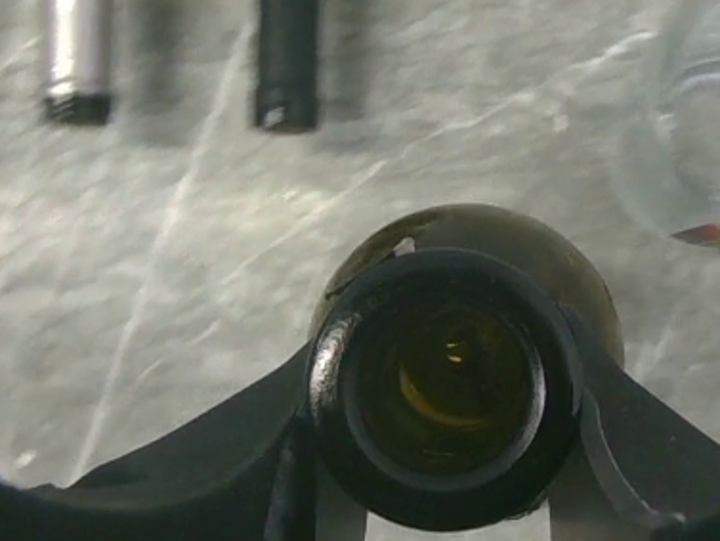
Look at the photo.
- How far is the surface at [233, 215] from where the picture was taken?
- Close to 40.1 cm.
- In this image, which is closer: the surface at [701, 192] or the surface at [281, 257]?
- The surface at [701, 192].
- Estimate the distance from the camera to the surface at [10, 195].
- Depth: 42.0 cm.
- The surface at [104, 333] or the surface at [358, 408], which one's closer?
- The surface at [358, 408] is closer.
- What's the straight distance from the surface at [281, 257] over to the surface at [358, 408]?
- I get 30.1 cm.
